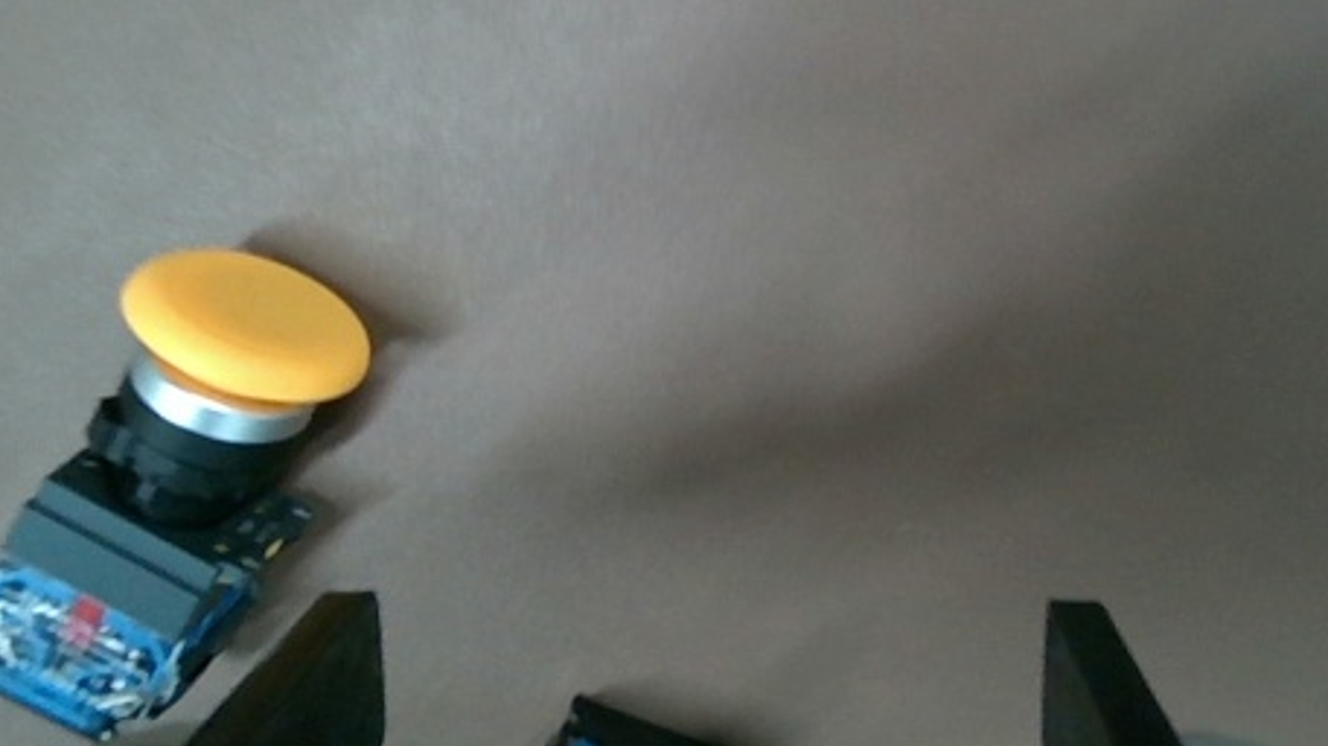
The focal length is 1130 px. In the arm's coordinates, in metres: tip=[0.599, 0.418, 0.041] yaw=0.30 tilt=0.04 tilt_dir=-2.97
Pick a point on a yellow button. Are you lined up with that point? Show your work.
Yellow button: at (260, 336)
Going straight down, the gripper lands at: (745, 507)
Error right in the picture ~ -0.074 m
Error up in the picture ~ 0.040 m
Picture right, in the arm's axes = (cos(yaw), sin(yaw)) = (cos(0.30), sin(0.30)) = (0.955, 0.296)
Picture up, in the arm's axes = (-sin(yaw), cos(yaw)) = (-0.296, 0.955)
Move = error right * picture right + error up * picture up = -0.074 * (0.955, 0.296) + 0.040 * (-0.296, 0.955) = (-0.083, 0.016) m
Target = tip + move = (0.599, 0.418) + (-0.083, 0.016) = (0.516, 0.434) m
Distance to move = sqrt((-0.083)**2 + 0.016**2) = 0.085 m
Lined up (within 0.02 m)? 0.085 >= 0.02, so no
